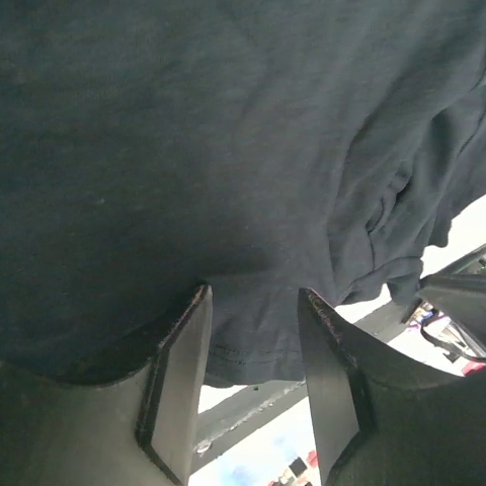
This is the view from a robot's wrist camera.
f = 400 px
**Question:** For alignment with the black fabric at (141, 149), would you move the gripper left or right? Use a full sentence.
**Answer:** In this image, the black fabric at (141, 149) sits on the gripper's left.

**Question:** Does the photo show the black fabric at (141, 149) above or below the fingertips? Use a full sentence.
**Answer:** In the photo, the black fabric at (141, 149) is above the fingertips.

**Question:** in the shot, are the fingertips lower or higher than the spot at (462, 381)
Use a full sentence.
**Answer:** The fingertips are higher in the shot.

